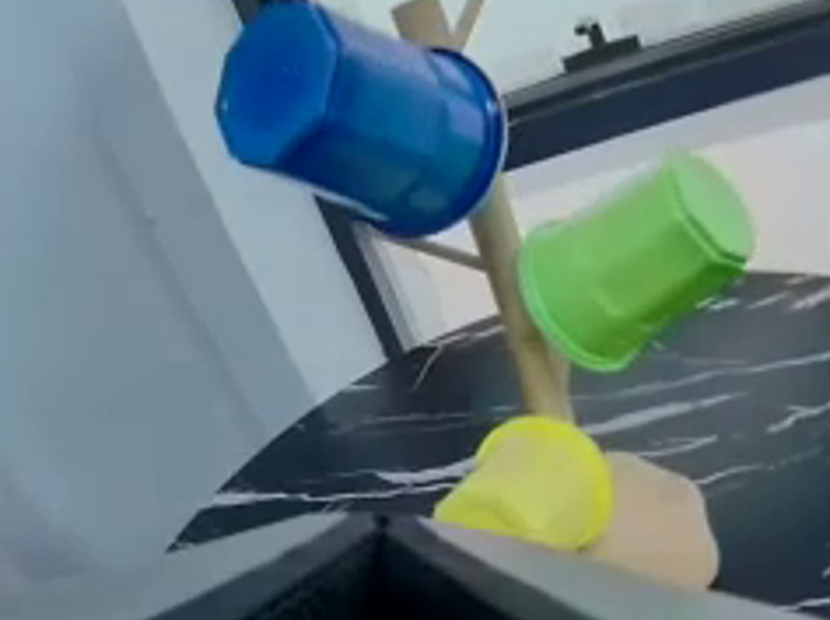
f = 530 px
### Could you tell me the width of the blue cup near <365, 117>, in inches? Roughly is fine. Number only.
2

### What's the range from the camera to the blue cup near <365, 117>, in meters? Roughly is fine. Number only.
0.14

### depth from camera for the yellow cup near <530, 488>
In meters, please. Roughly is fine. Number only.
0.20

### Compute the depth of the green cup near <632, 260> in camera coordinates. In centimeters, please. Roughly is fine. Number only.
18

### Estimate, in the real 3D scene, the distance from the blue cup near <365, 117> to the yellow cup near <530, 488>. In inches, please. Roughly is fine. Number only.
6

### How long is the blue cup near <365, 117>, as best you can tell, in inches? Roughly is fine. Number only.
4

